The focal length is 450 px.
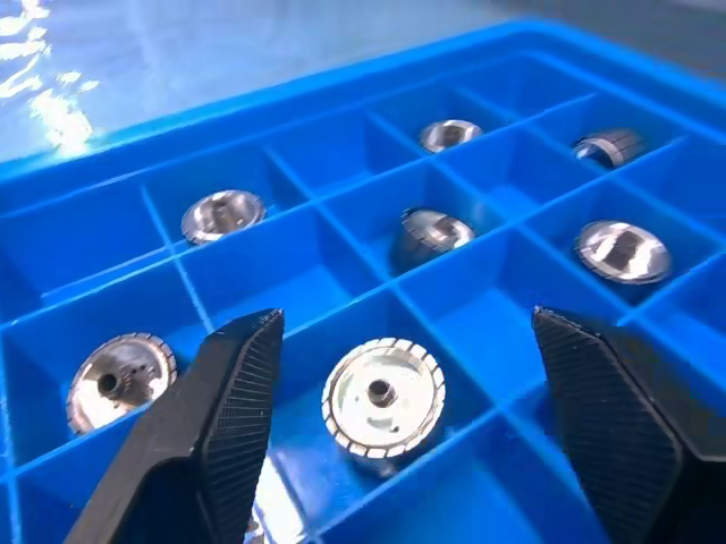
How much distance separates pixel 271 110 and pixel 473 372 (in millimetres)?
137

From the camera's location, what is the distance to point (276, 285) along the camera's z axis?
19.5cm

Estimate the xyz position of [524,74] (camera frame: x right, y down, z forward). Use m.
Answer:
(0.092, -0.109, 0.244)

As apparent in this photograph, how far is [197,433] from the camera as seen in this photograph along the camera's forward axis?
2.39 inches

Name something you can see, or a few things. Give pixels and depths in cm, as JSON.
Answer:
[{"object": "metal rollers", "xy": [380, 396], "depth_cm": 14.3}]

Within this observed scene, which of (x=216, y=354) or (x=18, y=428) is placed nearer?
(x=216, y=354)

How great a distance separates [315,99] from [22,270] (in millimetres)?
140

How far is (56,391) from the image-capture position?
0.533ft

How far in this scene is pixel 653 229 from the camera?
0.18 metres

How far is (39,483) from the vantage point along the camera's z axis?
0.12m

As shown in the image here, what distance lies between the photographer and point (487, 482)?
145mm

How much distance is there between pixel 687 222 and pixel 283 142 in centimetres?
17.1

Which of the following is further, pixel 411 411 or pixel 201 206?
pixel 201 206

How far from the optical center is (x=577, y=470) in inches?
3.18

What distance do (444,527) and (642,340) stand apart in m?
0.09

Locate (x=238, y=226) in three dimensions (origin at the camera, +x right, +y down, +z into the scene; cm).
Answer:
(-5.1, -2.0, 19.5)

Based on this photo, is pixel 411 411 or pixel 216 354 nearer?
pixel 216 354

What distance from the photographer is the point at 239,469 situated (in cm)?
7.1
